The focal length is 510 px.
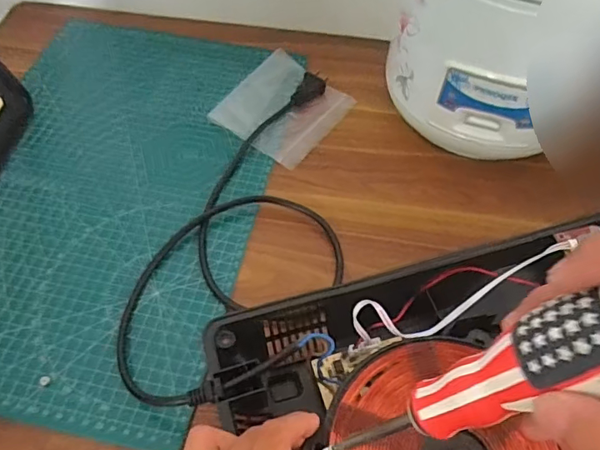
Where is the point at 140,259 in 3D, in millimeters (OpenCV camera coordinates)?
(-134, 29, 428)

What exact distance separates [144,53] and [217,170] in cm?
19.9

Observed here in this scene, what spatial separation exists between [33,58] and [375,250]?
43.7 centimetres

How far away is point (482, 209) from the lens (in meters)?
0.475

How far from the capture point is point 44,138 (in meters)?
0.509

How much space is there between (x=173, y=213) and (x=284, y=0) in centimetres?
45.1

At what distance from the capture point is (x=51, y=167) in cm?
48.6

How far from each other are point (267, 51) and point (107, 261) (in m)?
0.317

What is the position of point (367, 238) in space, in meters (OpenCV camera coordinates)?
(0.060, 0.012, 0.455)

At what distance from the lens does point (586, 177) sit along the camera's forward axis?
0.530 m

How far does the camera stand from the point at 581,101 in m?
0.512

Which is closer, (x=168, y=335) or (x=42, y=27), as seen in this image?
(x=168, y=335)

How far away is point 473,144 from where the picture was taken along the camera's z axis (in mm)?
478

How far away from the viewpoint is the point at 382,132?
52.5cm

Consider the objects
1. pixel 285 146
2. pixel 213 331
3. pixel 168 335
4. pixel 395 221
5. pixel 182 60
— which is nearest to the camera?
pixel 213 331

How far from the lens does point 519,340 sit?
17.9 centimetres

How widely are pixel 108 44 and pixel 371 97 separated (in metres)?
0.309

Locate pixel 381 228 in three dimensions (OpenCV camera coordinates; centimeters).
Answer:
(7.4, 0.3, 46.2)

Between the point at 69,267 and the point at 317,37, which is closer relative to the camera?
the point at 69,267

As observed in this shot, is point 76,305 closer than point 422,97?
Yes

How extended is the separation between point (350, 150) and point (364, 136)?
2.6 centimetres

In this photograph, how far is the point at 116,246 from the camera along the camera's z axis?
0.434 meters

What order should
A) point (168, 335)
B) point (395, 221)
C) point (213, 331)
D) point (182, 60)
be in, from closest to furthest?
1. point (213, 331)
2. point (168, 335)
3. point (395, 221)
4. point (182, 60)
